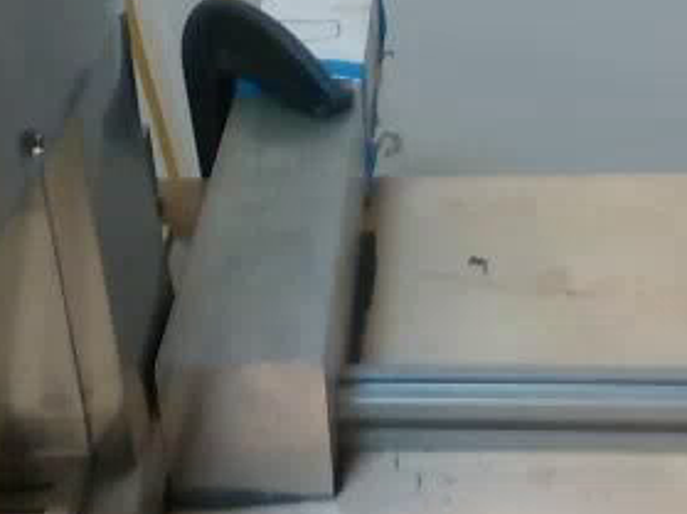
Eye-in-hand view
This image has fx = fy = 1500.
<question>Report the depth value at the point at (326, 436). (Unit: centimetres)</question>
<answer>around 68.4cm</answer>
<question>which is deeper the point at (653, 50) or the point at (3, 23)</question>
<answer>the point at (653, 50)</answer>
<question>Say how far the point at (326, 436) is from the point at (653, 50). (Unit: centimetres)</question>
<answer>around 82.1cm</answer>
